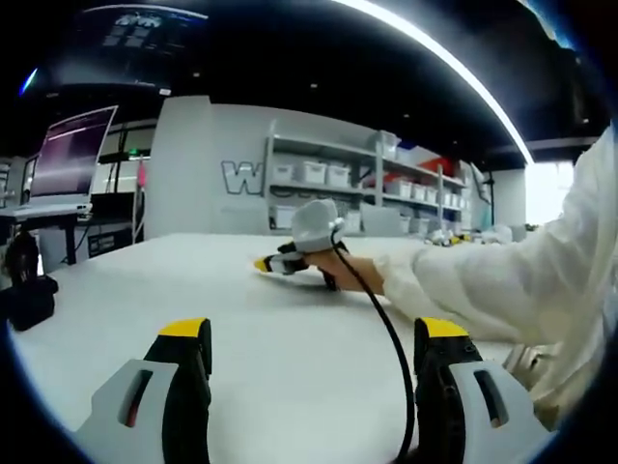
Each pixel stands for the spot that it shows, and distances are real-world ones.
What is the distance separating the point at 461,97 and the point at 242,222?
407.3 centimetres

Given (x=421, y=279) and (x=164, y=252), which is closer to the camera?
(x=421, y=279)

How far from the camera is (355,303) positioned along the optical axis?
0.969 ft

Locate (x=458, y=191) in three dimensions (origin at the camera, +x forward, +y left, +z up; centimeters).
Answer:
(400.2, -353.0, 99.2)

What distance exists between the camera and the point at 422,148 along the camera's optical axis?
3.88m

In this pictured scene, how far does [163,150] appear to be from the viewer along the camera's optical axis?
86.26 inches

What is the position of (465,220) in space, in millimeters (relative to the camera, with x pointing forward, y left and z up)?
(3888, -3644, 285)

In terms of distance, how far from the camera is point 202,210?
2422 mm

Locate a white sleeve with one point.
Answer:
(521,280)

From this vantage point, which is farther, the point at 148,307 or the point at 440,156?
the point at 440,156

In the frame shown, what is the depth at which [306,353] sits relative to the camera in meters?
0.17

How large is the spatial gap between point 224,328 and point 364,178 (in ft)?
10.99

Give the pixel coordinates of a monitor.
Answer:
(72, 155)

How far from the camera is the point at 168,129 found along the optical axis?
2.17 m

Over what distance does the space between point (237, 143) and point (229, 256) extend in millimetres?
2485

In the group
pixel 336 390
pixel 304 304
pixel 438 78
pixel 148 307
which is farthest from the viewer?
pixel 438 78

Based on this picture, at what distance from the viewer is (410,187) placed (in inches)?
128.00

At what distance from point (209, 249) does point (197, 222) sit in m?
2.13

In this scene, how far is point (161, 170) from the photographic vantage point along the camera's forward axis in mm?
2208

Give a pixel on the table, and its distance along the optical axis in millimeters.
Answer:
(145,291), 229 millimeters
